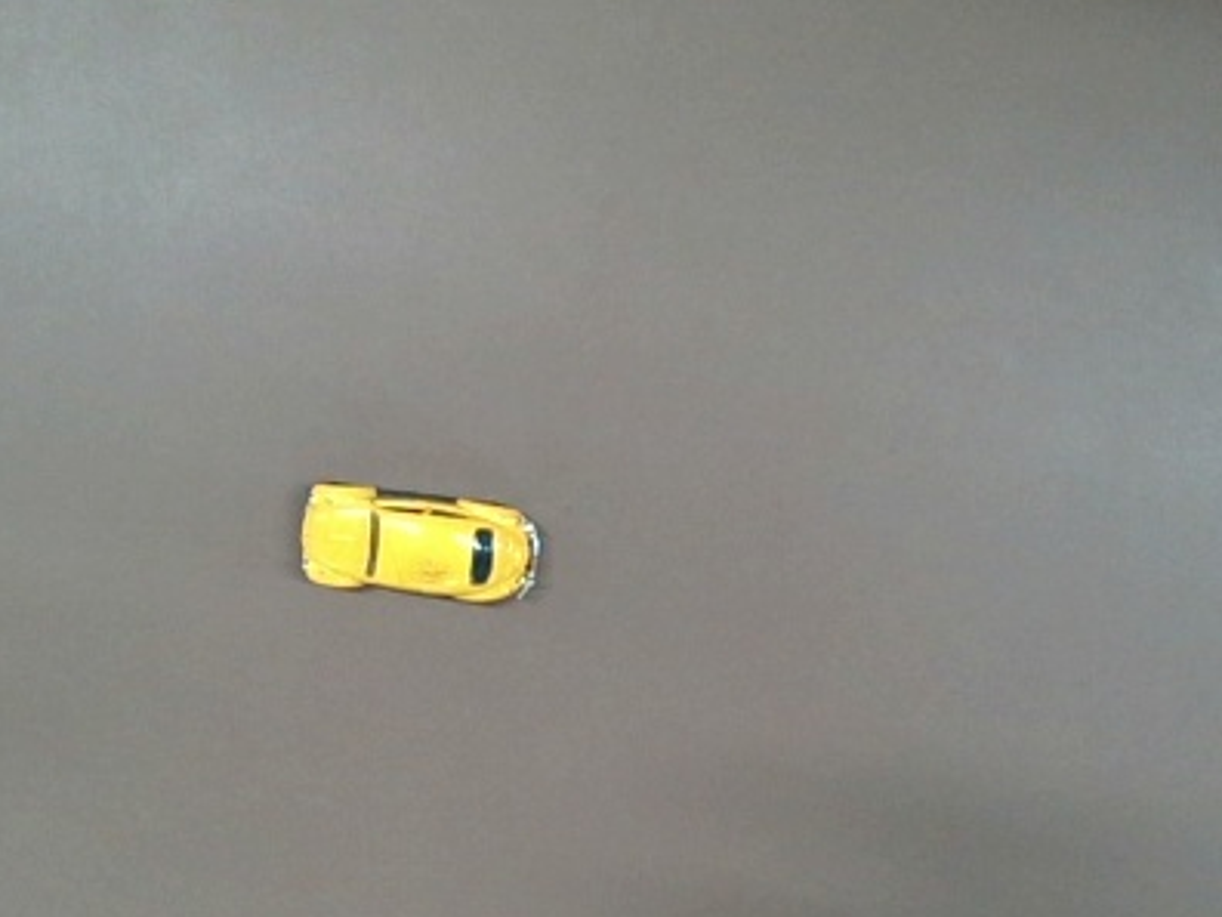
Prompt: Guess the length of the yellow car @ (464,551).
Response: approximately 109 mm

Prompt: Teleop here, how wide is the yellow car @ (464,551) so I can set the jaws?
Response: approximately 45 mm

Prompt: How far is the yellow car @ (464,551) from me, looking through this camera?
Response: approximately 540 mm

